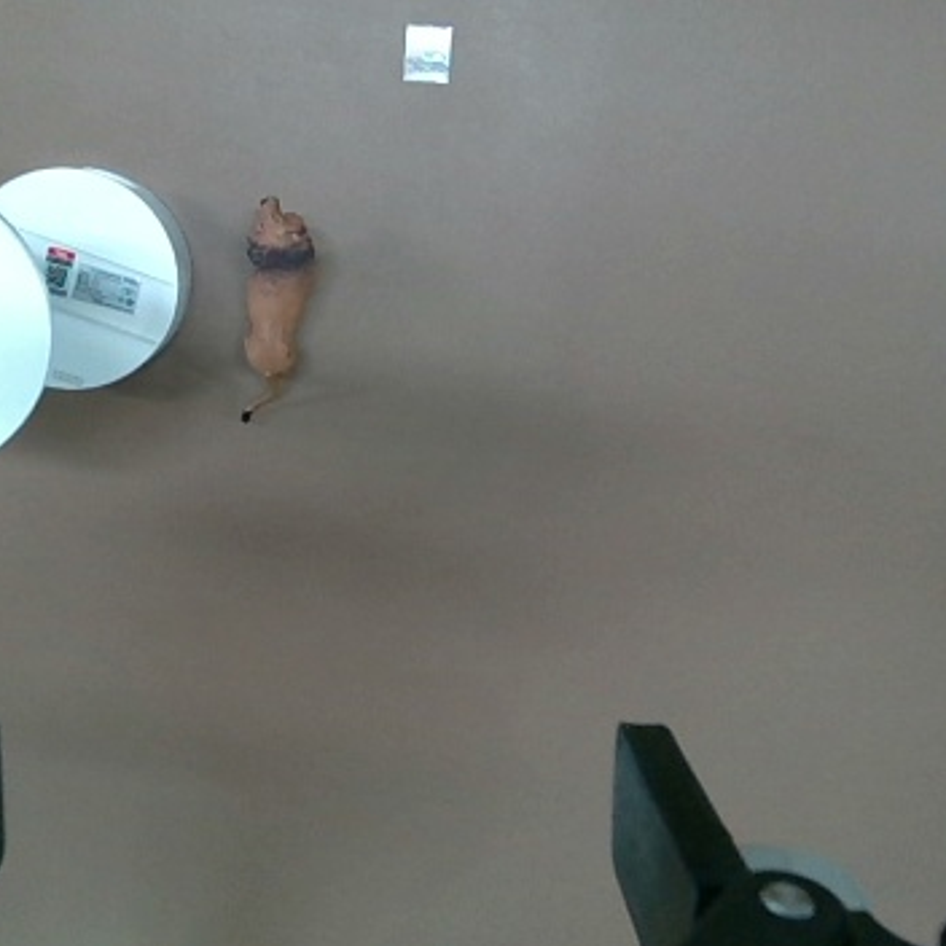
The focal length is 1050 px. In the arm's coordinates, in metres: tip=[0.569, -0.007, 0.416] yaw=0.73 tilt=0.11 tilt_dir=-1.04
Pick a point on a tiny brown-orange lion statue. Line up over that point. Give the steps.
Tiny brown-orange lion statue: at (280, 248)
Where the gripper would land: (374, 319)
Error right in the picture ≈ -0.043 m
Error up in the picture ≈ 0.046 m
Picture right, in the arm's axes = (cos(yaw), sin(yaw)) = (cos(0.73), sin(0.73)) = (0.745, 0.667)
Picture up, in the arm's axes = (-sin(yaw), cos(yaw)) = (-0.667, 0.745)
Move = error right × picture right + error up × picture up = -0.043 × (0.745, 0.667) + 0.046 × (-0.667, 0.745) = (-0.063, 0.006) m
New position = tip + move = (0.569, -0.007) + (-0.063, 0.006) = (0.506, -0.001) m
Distance to move = √((-0.063)² + 0.006²) = 0.063 m
Lined up before the move (within 0.02 m)? 0.063 ≥ 0.02, so no
